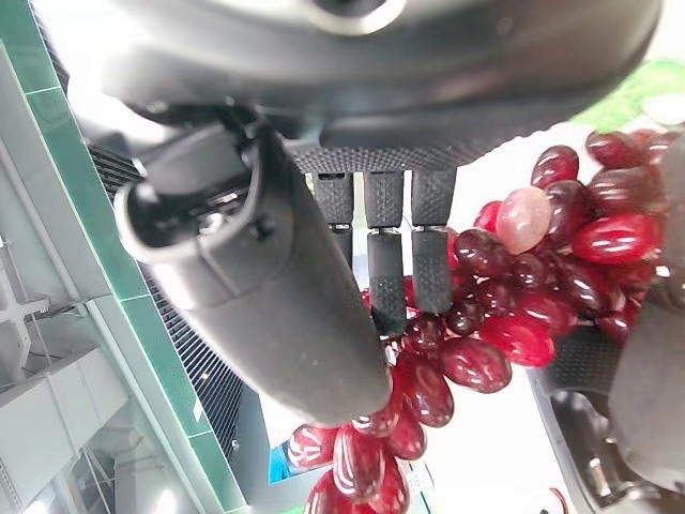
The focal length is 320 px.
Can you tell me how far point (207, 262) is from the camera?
0.053m

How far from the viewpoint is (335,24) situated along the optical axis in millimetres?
39

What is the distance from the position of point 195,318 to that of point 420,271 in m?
0.086

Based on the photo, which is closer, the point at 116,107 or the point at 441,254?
the point at 116,107

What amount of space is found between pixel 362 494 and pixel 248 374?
0.062 m

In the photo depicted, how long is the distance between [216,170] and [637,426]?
0.496 ft

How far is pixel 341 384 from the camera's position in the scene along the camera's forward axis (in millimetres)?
77

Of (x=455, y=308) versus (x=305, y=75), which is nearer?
(x=305, y=75)

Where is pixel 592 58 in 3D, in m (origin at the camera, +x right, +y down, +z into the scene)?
(0.036, -0.029, 0.045)

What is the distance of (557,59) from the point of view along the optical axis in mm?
44

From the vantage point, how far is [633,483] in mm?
132

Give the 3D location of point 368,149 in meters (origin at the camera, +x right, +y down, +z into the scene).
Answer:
(0.005, -0.024, 0.065)

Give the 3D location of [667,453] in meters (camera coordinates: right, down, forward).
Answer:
(0.108, 0.062, 0.103)

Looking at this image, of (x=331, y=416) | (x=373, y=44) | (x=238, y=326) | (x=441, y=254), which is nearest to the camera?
(x=373, y=44)

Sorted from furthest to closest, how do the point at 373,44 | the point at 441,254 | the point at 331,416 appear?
the point at 441,254 > the point at 331,416 > the point at 373,44

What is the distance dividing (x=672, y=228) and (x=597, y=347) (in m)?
0.069

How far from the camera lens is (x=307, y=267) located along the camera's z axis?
2.40 inches

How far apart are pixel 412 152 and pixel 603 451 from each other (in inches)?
6.46

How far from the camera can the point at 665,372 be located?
0.322ft

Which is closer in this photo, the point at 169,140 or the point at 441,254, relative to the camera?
the point at 169,140

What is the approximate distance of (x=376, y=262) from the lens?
12.8 centimetres

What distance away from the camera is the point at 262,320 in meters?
0.061

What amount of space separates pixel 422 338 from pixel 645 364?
0.072m
